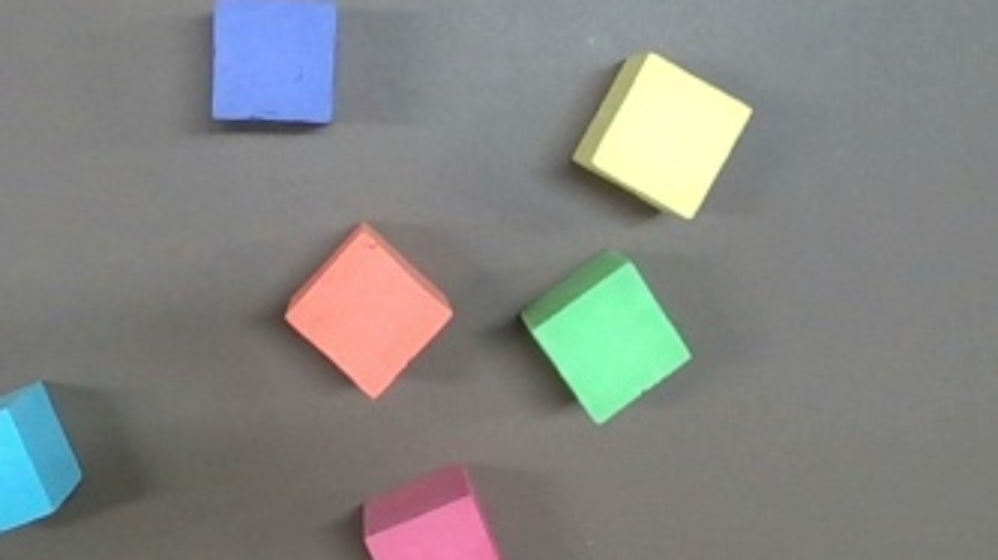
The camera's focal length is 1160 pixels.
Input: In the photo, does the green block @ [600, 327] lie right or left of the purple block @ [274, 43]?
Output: Right
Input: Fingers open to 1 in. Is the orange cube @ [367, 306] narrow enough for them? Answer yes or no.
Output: No
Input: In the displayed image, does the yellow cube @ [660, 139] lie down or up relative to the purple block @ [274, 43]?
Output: Down
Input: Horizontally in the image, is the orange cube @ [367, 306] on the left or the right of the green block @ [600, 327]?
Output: Left
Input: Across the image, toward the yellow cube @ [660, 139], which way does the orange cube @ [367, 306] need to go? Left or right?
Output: Right
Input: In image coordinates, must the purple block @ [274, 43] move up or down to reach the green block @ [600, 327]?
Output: Down
